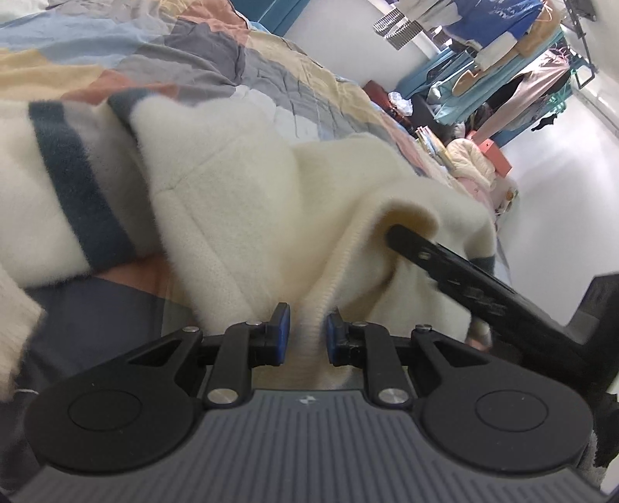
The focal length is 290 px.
Given the spot at pixel [464, 139] and the spot at pixel [462, 94], return the one farther from the camera. spot at pixel [464, 139]
Does the spot at pixel [392, 15] or the spot at pixel [122, 342] sit farther from the camera? spot at pixel [392, 15]
Pick the farther one: the spot at pixel [190, 221] or the spot at pixel [247, 47]. spot at pixel [247, 47]
How far apart, point to point, are the spot at pixel [247, 47] and the spot at pixel [190, 221] (cm)? No need to be exact. Digits only. 51
How far do you reckon the spot at pixel [122, 342] is from the spot at pixel [462, 94] (cm)? No need to be exact. Digits only. 181
